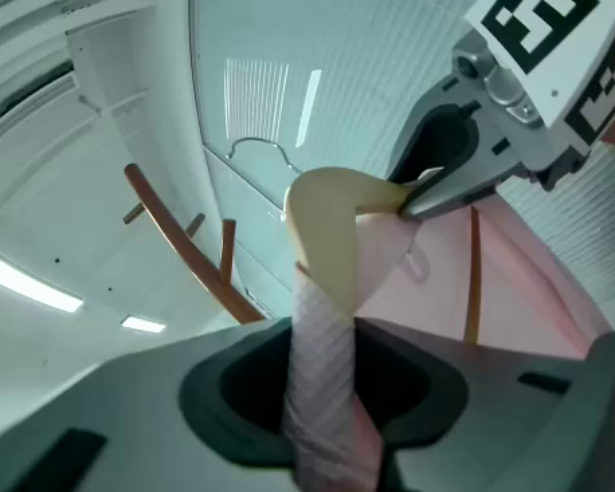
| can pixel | Not in the image. |
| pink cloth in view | Yes. |
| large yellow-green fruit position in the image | No large yellow-green fruit in this image. |
